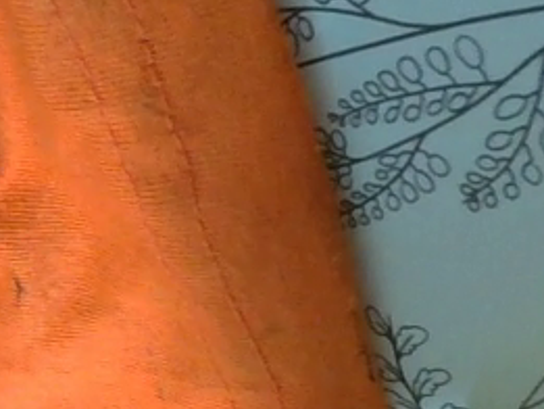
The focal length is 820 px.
what depth is the surface at (226, 145) at
A rough figure will do.
0.09 meters
What distance is the surface at (88, 407) from the camera at? A rough figure will do.
0.11 meters
does the surface at (17, 26) sit further than 0.06 meters away from the lens
yep
